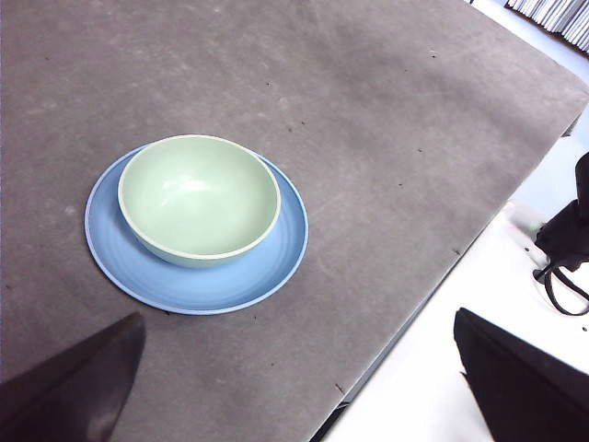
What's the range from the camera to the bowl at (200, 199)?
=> 16.9 inches.
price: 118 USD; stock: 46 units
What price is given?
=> The price given is 118 USD.
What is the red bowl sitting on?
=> The bowl is pale green, not red; it's on a blue plate.
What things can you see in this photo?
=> A pale green bowl on a blue plate, a grey-brown tabletop, a white floor, a black object with a cord-like loop at the right edge, and two dark gripper fingers.
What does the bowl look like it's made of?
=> It looks like smooth plastic or glazed ceramic.
